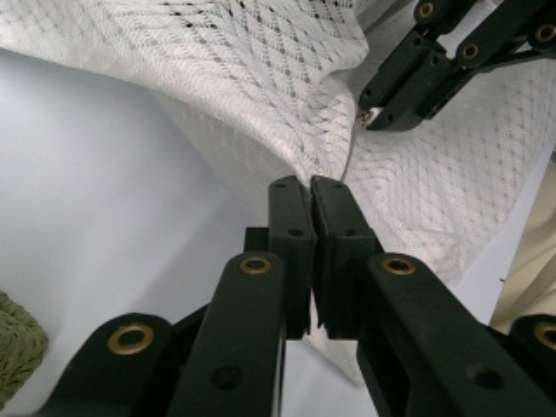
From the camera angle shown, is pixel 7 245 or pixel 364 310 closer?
pixel 364 310

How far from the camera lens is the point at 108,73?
152mm

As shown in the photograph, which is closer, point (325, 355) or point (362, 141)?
point (325, 355)

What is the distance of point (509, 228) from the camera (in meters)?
0.185

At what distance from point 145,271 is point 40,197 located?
5.0 cm

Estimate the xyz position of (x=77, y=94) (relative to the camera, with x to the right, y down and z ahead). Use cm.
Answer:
(-8.9, -5.0, 16.7)

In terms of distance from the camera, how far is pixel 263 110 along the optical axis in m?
0.127

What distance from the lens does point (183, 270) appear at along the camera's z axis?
0.146 m

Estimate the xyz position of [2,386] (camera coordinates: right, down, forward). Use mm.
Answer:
(-81, 52, 110)

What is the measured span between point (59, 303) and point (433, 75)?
0.159 metres

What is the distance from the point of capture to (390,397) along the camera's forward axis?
0.223 ft

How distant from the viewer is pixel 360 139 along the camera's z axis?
0.182 meters

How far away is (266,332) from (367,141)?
0.142 m

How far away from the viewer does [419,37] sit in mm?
142

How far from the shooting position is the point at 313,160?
0.422ft

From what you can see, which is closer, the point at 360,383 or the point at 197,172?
the point at 360,383

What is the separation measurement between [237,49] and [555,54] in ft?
0.339

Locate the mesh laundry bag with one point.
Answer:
[277,79]
